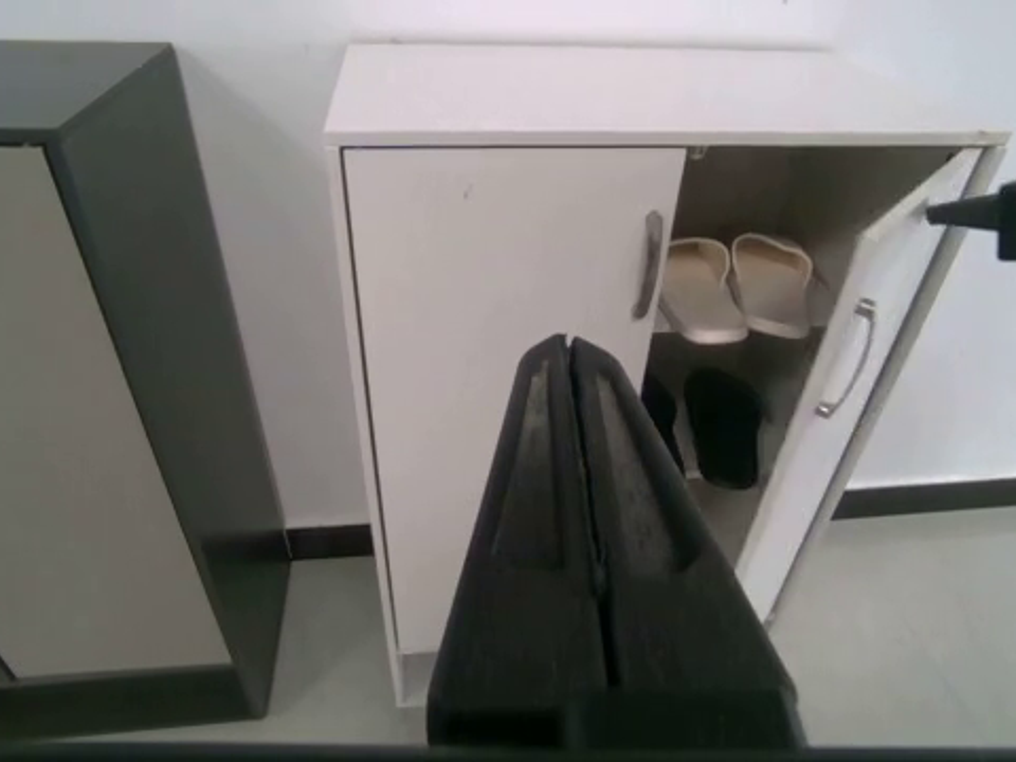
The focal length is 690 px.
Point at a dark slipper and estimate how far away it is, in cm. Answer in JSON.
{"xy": [722, 403], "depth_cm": 91.7}
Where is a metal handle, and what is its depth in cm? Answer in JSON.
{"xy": [652, 219], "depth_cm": 58.1}
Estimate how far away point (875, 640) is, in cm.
116.1
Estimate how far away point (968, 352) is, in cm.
115.6
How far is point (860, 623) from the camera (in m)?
1.181
